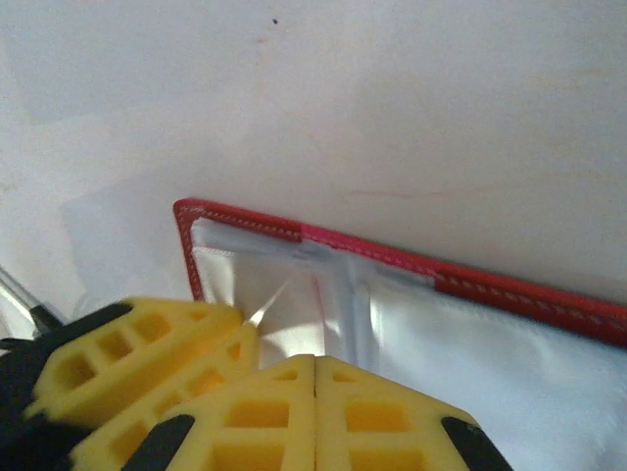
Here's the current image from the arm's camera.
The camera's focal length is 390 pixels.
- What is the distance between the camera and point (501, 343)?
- 9.4 centimetres
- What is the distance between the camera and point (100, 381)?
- 10.9 centimetres
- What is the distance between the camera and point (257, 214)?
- 12.8 centimetres
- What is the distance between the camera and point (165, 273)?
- 18.8 centimetres
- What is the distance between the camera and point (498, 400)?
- 10.3 centimetres
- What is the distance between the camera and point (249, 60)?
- 10.3 centimetres
